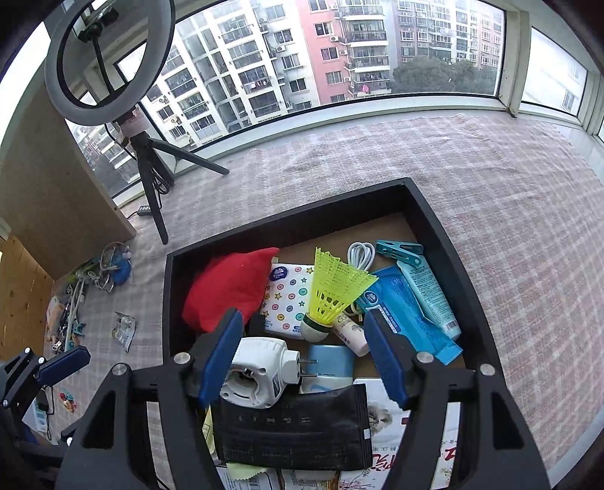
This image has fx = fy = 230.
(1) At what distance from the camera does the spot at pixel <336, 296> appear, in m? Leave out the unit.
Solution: 0.19
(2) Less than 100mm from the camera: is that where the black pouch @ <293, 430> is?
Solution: No
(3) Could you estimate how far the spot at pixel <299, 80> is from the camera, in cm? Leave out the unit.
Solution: 36
